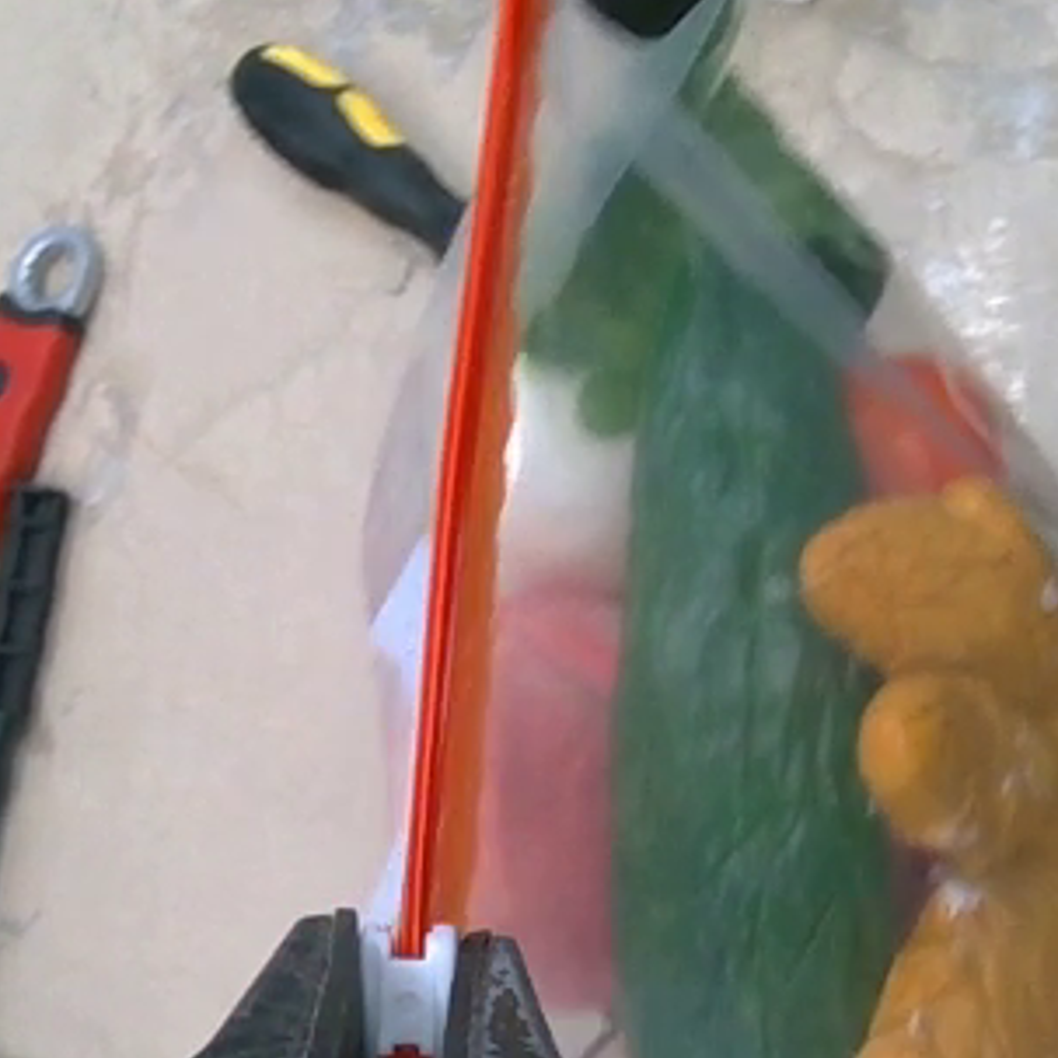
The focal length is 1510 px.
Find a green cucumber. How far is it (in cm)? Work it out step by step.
Pixel: (752, 857)
Edges: (612, 765), (853, 755)
Span in the image = sqrt((853 - 612)^2 + (765 - 755)^2) = 241 px
Real span: about 3.4 cm
Depth = focal length * real span / span in the image = 1510 * 3.4 / 241 = 21.3 cm
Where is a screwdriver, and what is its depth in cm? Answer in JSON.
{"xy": [312, 116], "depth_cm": 42.6}
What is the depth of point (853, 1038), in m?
0.210
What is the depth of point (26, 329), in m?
0.478
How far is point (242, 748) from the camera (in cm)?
43.6
